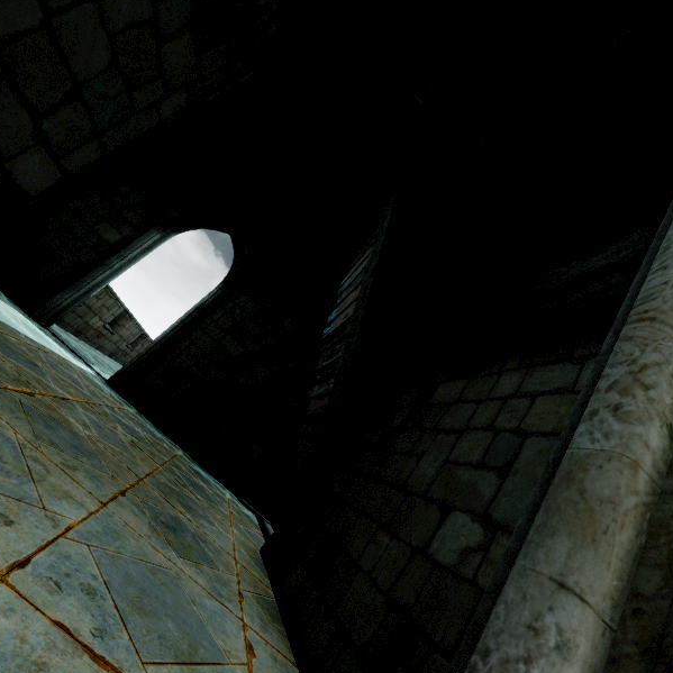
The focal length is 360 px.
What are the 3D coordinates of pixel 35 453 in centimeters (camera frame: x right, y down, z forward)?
(-185, 72, 225)

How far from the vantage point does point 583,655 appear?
23.0 inches

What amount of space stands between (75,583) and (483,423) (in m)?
2.63

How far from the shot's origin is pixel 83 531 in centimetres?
189

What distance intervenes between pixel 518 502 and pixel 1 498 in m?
2.53

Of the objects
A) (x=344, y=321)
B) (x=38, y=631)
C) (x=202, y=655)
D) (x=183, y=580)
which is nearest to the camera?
(x=38, y=631)

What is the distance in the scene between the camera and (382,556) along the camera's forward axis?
8.57 feet

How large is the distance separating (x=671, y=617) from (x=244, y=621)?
2.67m

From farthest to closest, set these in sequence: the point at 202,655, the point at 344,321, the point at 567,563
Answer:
the point at 344,321 > the point at 202,655 > the point at 567,563

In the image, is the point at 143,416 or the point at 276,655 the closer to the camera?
the point at 276,655

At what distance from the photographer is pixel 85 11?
81.9 inches

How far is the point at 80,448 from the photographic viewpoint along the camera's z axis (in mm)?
2921

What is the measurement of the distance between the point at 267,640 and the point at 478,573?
1.58 metres

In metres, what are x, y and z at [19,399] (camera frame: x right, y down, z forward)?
(-2.45, 0.49, 2.84)

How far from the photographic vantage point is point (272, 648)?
2.42 meters

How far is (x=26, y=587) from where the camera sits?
129 cm

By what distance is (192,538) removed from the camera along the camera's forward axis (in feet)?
10.2

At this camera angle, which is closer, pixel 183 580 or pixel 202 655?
pixel 202 655

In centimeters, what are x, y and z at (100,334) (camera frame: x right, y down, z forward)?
(-781, -8, 1208)

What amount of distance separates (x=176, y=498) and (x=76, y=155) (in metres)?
3.30

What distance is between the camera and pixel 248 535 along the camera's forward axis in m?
5.09

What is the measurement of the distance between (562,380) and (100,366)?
10.0 m

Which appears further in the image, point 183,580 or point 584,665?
point 183,580
